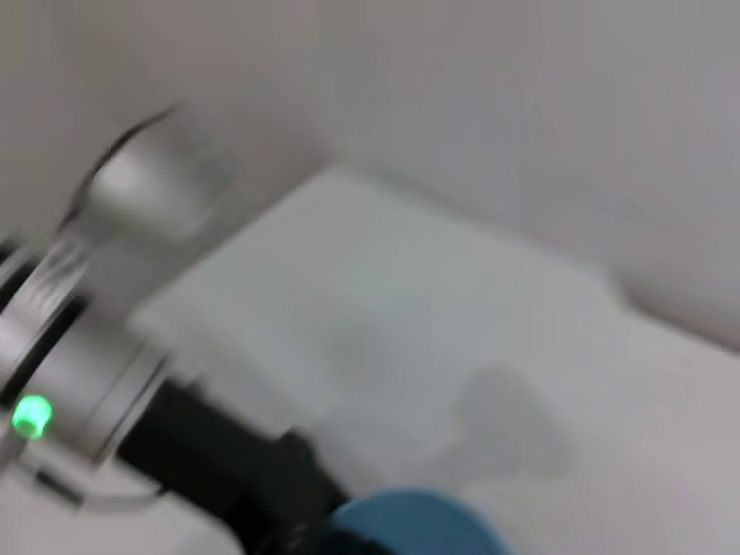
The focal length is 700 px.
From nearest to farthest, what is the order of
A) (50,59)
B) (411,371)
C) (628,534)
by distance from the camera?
(628,534) < (411,371) < (50,59)

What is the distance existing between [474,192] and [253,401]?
250 mm

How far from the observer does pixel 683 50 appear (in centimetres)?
35.6

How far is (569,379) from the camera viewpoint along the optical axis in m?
0.479

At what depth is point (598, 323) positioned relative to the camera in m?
0.507

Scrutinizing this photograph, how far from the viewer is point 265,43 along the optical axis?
0.638 meters

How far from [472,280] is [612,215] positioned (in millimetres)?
142

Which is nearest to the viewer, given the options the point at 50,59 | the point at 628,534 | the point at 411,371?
the point at 628,534

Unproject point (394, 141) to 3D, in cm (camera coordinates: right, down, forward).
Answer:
(1.5, -12.0, 61.0)

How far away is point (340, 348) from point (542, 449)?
198 millimetres

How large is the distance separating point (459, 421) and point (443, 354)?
66 mm

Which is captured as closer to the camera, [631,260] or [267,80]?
[631,260]

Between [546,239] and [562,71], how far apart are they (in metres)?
0.161

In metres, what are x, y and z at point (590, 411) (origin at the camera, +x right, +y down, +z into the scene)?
(0.137, 0.085, 0.456)

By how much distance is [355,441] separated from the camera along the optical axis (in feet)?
1.662

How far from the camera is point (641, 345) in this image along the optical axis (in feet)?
1.575

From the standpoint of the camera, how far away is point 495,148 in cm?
51.6

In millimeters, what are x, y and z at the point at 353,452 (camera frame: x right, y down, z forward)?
(-18, 124, 500)

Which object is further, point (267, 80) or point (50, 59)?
point (50, 59)

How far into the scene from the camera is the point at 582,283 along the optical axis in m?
0.537

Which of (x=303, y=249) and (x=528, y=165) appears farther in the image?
(x=303, y=249)

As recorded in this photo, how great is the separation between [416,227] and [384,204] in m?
0.059

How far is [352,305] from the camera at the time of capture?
61.6 cm
